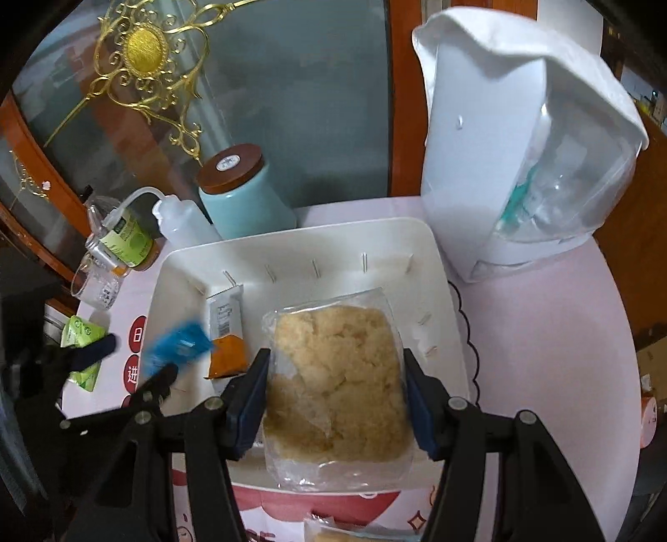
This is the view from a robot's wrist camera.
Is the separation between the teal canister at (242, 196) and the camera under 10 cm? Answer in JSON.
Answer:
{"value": false}
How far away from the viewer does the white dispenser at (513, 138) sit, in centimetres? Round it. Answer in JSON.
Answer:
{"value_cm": 12}
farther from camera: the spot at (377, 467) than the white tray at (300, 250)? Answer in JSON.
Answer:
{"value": false}
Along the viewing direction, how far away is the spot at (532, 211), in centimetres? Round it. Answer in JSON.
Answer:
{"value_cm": 20}
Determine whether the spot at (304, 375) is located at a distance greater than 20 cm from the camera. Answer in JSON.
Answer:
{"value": false}
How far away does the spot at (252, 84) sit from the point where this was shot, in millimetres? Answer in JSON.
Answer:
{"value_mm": 241}
